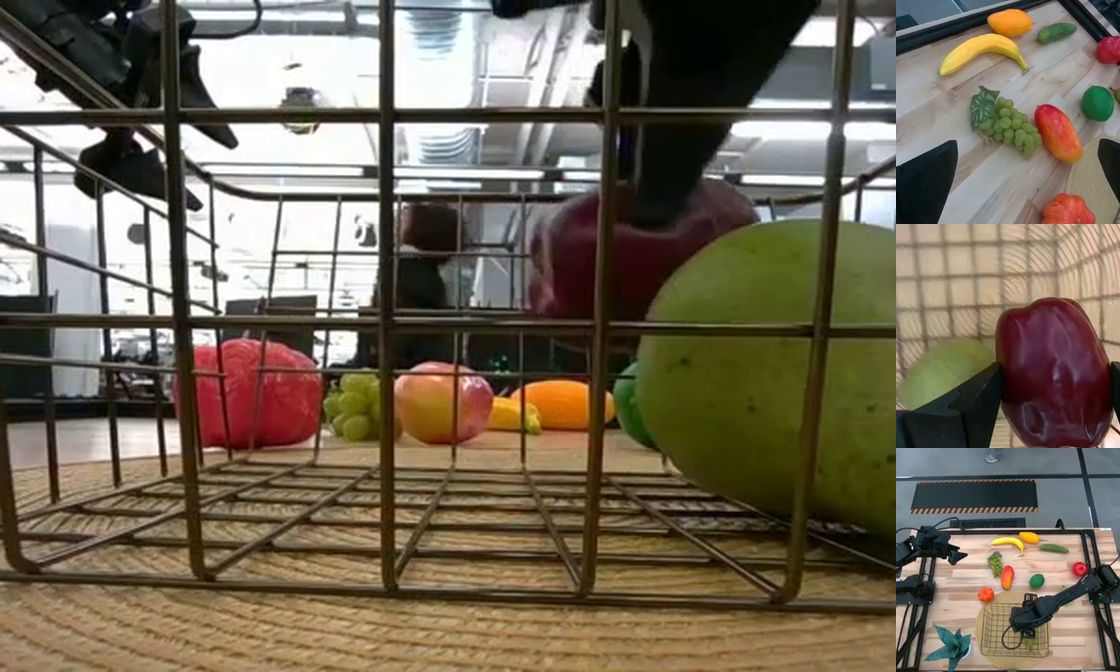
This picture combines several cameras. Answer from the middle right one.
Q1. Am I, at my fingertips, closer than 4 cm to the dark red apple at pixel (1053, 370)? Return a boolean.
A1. True

